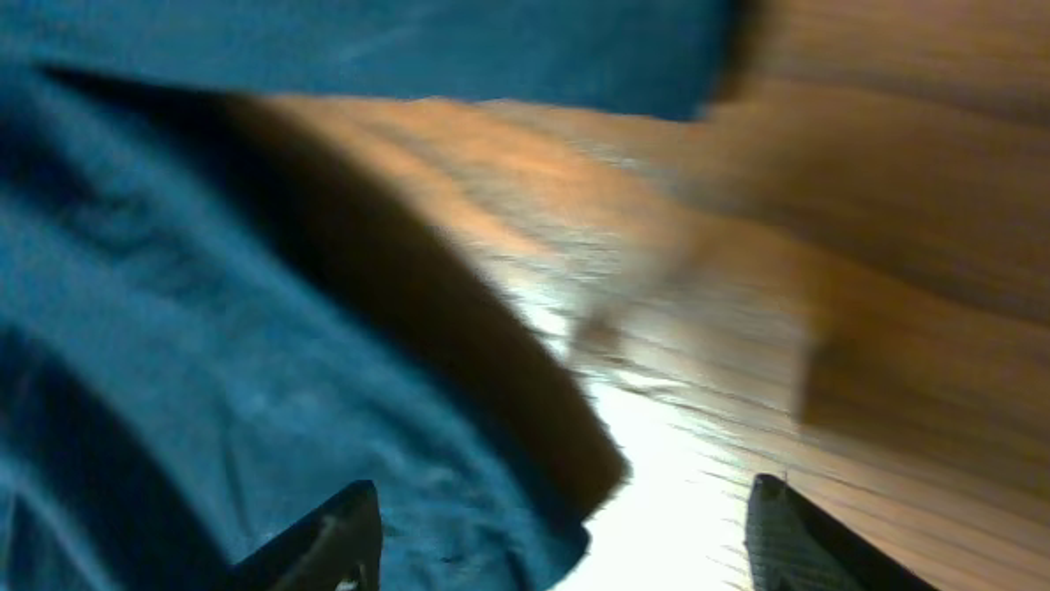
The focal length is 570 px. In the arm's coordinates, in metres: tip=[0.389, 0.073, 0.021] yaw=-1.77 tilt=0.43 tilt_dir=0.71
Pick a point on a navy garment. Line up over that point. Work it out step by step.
Navy garment: pixel (205, 396)
Where the gripper would land: (611, 450)
Offset right in the picture ≈ -0.126 m
Offset up in the picture ≈ -0.003 m
Picture right, in the arm's axes = (cos(yaw), sin(yaw)) = (cos(-1.77), sin(-1.77)) = (-0.198, -0.980)
Picture up, in the arm's axes = (-sin(yaw), cos(yaw)) = (0.980, -0.198)
Move = offset right * picture right + offset up * picture up = -0.126 * (-0.198, -0.980) + (-0.003) * (0.980, -0.198) = (0.022, 0.124) m
Target = tip + move = (0.389, 0.073) + (0.022, 0.124) = (0.411, 0.197) m
Distance to move = sqrt(0.022^2 + 0.124^2) = 0.126 m
Already lined up (within 0.02 m)? 0.126 >= 0.02, so no
